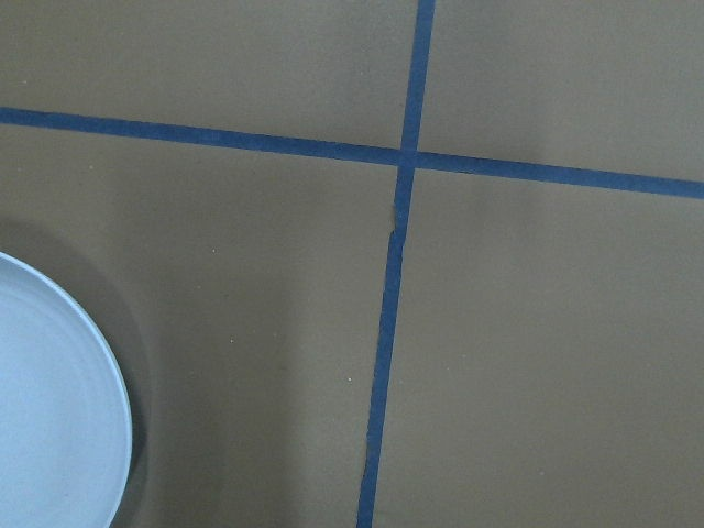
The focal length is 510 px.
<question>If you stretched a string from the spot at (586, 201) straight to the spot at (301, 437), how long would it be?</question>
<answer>Approx. 231 mm.</answer>
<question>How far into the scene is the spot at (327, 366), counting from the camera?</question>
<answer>Approx. 322 mm.</answer>
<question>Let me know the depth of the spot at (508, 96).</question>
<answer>Approx. 309 mm.</answer>
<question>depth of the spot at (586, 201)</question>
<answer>Approx. 313 mm.</answer>
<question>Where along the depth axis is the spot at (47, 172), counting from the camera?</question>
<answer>Approx. 314 mm.</answer>
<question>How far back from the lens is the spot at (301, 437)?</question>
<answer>Approx. 325 mm.</answer>
